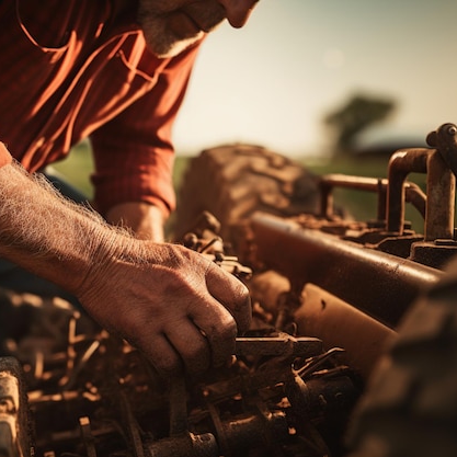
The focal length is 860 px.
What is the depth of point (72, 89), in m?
1.050
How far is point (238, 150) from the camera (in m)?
1.347
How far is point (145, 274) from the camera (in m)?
0.759
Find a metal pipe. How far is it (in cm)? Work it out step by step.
Location: (341, 267)
Edges: (253, 235), (418, 294)
Span in the image = √((418 - 253)² + (294 - 235)²) = 175 px
True span ≈ 16.3 cm
Distance = focal length × true span / span in the image = 860 × 16.3 / 175 = 80.1 cm
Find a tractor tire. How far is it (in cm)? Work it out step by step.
Location: (242, 187)
Edges: (178, 196), (316, 180)
Span in the image = √((316 - 178)² + (196 - 180)²) = 139 px
True span ≈ 20.9 cm
Distance = focal length × true span / span in the image = 860 × 20.9 / 139 = 129.3 cm
